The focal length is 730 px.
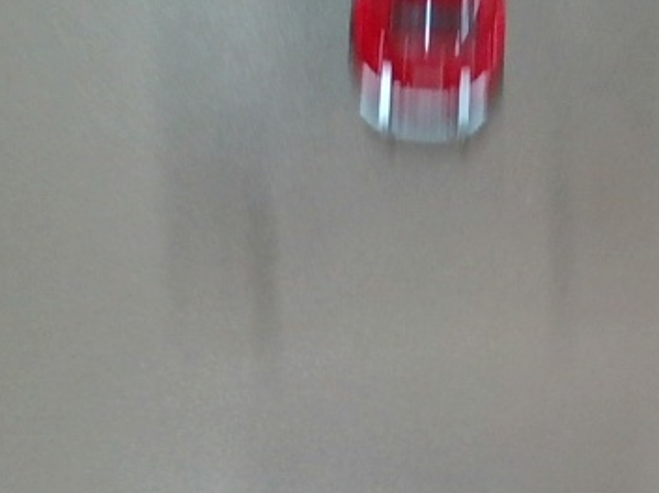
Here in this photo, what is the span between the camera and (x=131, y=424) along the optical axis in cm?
23.6

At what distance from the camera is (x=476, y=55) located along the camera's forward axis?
0.679 feet

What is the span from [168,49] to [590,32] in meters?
0.132

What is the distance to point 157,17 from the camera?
9.28 inches

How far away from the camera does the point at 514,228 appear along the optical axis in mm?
231

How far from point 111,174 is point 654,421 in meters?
0.193

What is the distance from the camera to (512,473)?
0.231 meters

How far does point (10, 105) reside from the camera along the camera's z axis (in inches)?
9.34

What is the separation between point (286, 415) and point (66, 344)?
72 millimetres

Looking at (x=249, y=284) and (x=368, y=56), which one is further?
(x=249, y=284)

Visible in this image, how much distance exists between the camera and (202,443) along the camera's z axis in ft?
0.773

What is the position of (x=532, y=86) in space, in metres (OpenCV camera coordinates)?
(0.065, -0.051, 0.231)

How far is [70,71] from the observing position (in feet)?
0.776

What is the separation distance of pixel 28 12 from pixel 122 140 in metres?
0.045

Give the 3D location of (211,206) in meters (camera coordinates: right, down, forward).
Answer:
(-0.036, -0.012, 0.235)

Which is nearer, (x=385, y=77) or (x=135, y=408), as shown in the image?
(x=385, y=77)

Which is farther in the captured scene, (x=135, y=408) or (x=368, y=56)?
(x=135, y=408)
